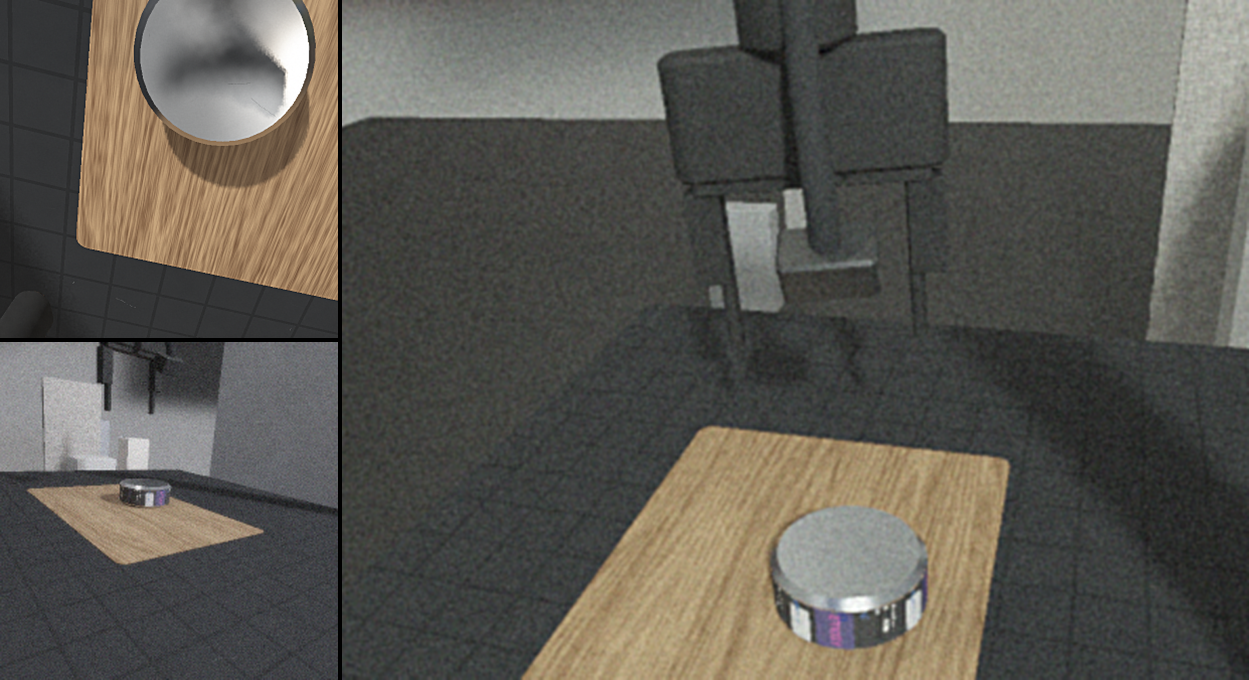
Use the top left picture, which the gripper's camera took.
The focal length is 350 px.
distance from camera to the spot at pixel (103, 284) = 27.7 cm
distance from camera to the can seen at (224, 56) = 15.8 cm
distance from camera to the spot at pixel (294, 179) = 21.6 cm
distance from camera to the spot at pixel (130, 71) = 20.2 cm
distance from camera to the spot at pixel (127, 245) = 25.7 cm
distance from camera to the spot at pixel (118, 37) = 19.5 cm
